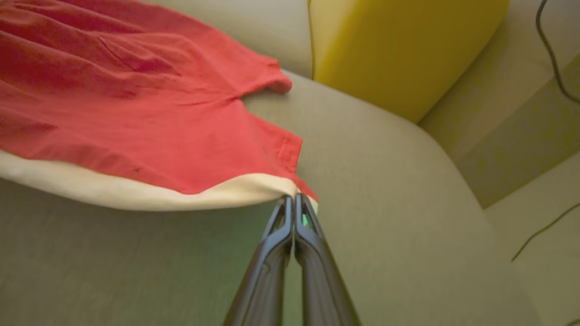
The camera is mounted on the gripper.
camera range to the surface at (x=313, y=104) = 34.7 centimetres
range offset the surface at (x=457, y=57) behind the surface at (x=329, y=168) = 23.2 centimetres
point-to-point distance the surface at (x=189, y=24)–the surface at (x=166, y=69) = 10.8 centimetres
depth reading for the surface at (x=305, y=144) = 27.3 centimetres
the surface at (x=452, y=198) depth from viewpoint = 33.6 centimetres
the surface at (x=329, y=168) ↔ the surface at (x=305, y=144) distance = 4.2 centimetres
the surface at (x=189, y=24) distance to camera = 30.7 centimetres
